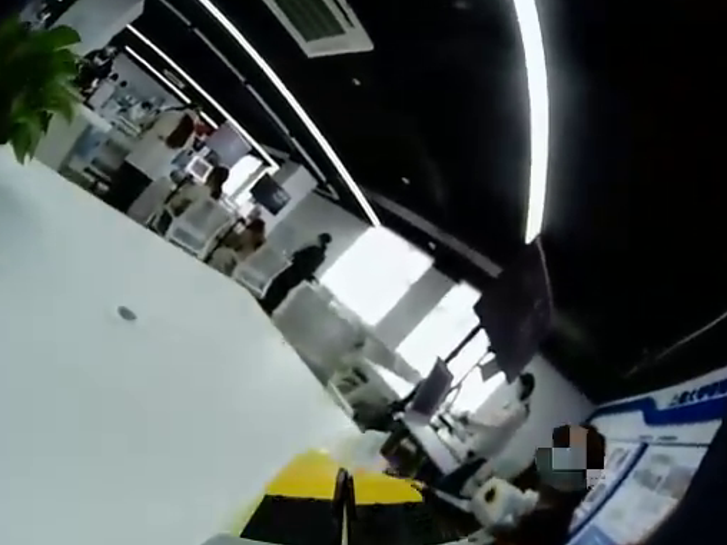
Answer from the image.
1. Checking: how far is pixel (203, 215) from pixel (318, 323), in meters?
Around 1.55 m.
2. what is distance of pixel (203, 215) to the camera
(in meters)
Around 2.35 m.
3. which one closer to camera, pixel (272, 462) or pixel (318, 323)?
Pixel (272, 462).
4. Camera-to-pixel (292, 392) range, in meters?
Around 0.72 m.
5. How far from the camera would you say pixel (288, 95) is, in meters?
Around 3.44 m.
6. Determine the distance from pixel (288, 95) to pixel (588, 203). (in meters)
Around 3.60 m.
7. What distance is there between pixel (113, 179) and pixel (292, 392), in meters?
Around 2.59 m.
